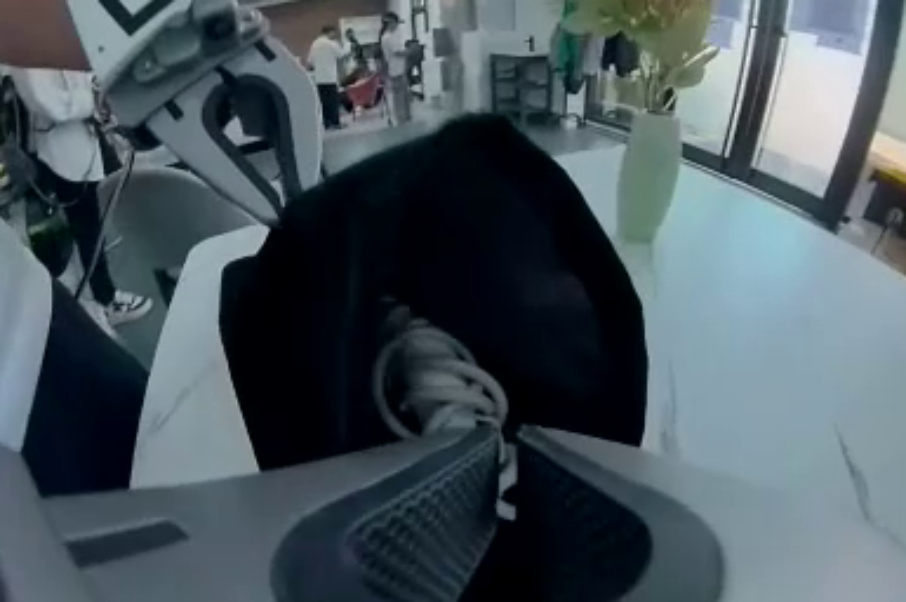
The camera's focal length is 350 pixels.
**will need to grip the vase, how wide is it**
roughly 52 millimetres

**What is the depth value of the vase?**
roughly 302 millimetres

